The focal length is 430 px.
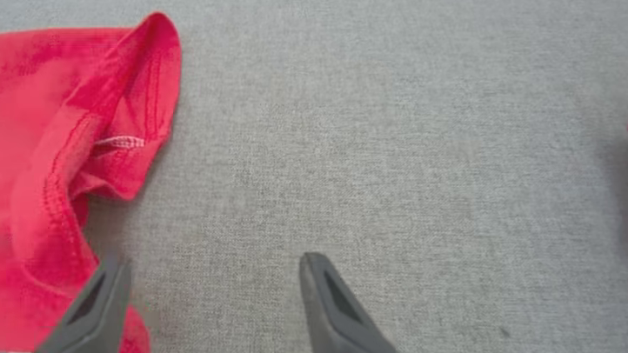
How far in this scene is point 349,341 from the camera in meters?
0.080

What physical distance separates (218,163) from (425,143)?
0.093 m

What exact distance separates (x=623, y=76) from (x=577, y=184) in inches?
3.32

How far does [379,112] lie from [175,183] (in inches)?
4.00

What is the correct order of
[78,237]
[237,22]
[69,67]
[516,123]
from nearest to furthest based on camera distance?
[78,237], [69,67], [516,123], [237,22]

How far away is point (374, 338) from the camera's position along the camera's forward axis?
0.080 m

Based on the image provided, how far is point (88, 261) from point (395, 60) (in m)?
0.185

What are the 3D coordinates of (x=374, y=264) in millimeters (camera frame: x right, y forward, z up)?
(22, 168, -34)

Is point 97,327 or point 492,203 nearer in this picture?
point 97,327

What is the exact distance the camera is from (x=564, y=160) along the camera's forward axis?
209 millimetres

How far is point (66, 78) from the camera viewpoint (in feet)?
0.629

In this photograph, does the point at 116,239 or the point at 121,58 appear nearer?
the point at 116,239

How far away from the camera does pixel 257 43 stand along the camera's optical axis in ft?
0.802

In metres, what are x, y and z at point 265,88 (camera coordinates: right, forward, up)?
(-0.025, 0.220, 0.044)

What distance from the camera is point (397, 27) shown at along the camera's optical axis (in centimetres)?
26.0

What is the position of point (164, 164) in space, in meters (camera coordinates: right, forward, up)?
(-0.067, 0.185, 0.006)

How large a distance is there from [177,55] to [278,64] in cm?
5.4

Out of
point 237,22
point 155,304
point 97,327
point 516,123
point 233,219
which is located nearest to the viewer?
point 97,327

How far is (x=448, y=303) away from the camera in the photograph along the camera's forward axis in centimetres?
16.2

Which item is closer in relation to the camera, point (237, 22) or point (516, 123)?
point (516, 123)

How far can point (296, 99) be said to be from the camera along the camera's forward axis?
0.216 meters

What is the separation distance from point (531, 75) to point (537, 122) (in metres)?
0.034

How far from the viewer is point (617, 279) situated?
17.6cm
